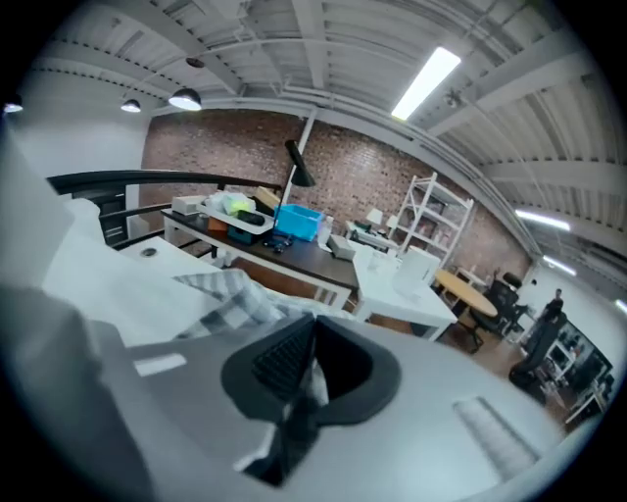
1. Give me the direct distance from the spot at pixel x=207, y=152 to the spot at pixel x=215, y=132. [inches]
I'd say 19.2 inches.
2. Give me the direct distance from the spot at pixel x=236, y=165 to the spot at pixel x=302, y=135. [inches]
I'd say 58.1 inches.
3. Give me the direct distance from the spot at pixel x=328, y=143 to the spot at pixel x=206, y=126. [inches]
I'd say 117.7 inches.
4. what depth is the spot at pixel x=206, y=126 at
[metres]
I'd say 2.464 metres.
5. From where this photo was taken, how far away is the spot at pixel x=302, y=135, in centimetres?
238.2 centimetres or so.
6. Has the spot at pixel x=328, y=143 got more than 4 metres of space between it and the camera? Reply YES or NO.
NO
